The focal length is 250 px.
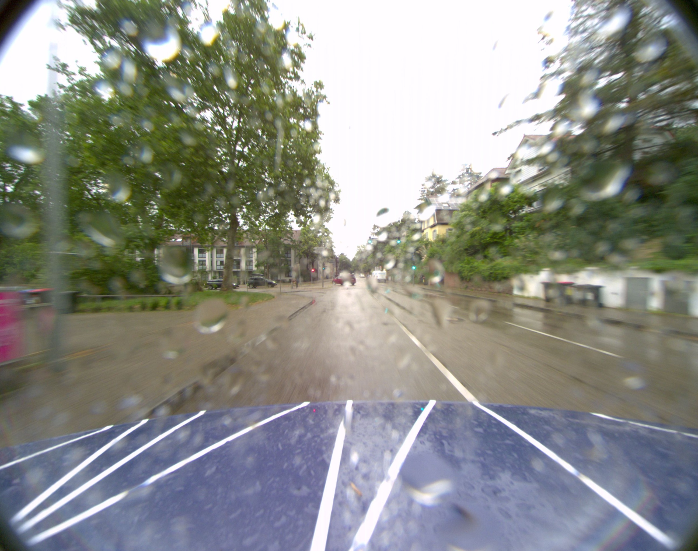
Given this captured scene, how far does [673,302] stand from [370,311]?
1016 cm

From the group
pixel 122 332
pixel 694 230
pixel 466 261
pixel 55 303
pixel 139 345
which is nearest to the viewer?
pixel 55 303

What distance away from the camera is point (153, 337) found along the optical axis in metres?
6.13

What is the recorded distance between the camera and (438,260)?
101ft

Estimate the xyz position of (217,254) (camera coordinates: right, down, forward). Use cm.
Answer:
(-3042, -550, 5627)

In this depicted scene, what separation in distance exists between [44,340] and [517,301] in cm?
1899

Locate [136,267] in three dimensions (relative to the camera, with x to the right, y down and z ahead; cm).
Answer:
(-1339, -66, 1532)

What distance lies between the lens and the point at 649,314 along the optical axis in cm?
876

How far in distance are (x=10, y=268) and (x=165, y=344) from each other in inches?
2672

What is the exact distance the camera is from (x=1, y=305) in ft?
10.1

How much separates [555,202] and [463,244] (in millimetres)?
13395

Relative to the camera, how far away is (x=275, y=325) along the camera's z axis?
8088 mm

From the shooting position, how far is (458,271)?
22.3 m

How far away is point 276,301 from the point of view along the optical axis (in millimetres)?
14764

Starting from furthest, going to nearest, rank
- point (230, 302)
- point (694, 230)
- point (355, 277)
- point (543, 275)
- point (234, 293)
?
point (355, 277), point (234, 293), point (543, 275), point (230, 302), point (694, 230)

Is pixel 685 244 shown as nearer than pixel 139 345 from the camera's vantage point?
No

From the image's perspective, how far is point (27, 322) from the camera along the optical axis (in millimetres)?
3759

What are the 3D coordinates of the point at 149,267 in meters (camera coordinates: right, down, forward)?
(-13.15, -0.69, 16.05)

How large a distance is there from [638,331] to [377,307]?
8.44 metres

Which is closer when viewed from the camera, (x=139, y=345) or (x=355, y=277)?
(x=139, y=345)

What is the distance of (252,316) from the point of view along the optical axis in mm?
9401

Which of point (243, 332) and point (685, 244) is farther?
point (685, 244)

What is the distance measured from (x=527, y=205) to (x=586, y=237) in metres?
11.2
